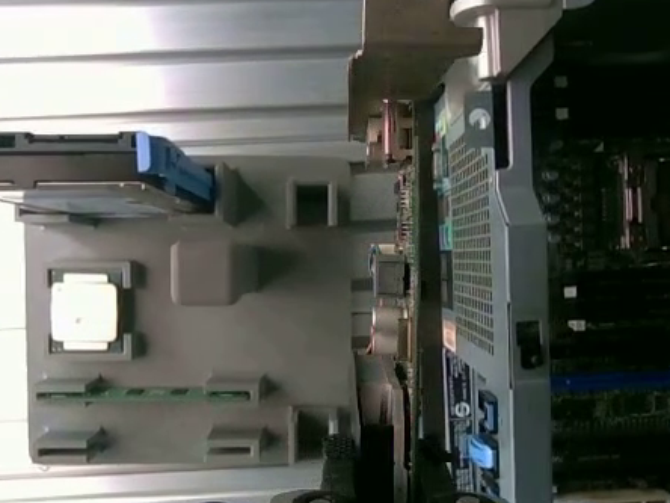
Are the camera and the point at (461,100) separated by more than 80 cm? no
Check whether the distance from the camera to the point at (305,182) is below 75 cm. yes
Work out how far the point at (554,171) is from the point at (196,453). 30.4 cm
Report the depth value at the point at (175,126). 41.1 cm
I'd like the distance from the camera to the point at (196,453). 40.0 cm
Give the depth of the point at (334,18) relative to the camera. 41.1 cm
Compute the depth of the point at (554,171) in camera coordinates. 38.5 cm
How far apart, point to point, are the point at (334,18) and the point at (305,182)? 12.5 cm
